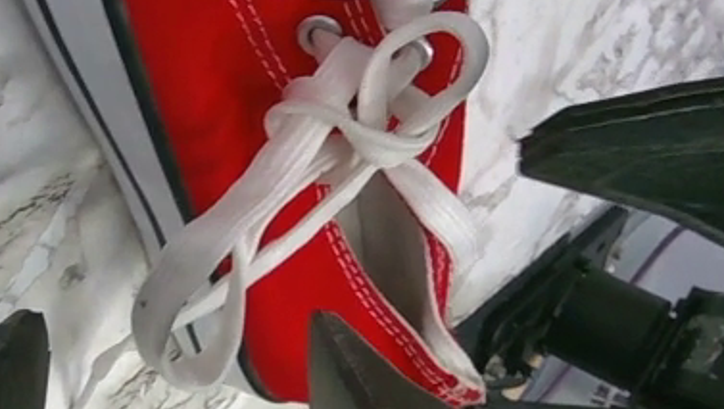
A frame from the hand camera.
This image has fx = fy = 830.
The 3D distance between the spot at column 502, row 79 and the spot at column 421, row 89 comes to 19.1 centimetres.
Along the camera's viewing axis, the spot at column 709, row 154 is 13.4 centimetres out.
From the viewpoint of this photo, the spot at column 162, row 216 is 17.8 centimetres away.
